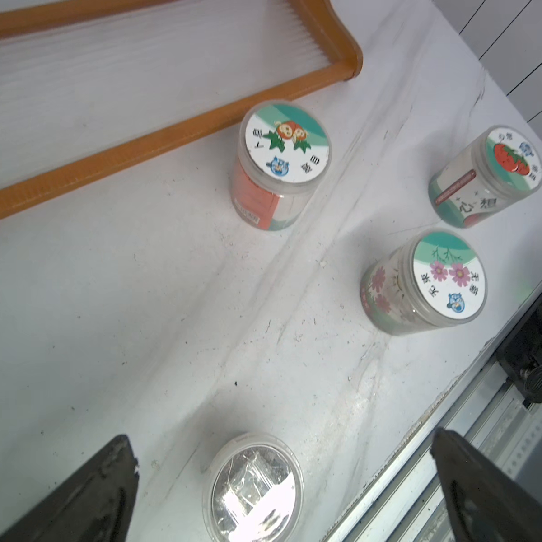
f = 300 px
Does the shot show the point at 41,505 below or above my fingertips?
below
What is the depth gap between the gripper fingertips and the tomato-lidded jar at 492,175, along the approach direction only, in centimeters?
approximately 26.5 centimeters
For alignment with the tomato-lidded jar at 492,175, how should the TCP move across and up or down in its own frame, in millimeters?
right: 225 millimeters, up: 29 millimeters
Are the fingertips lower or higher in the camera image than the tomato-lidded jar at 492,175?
lower
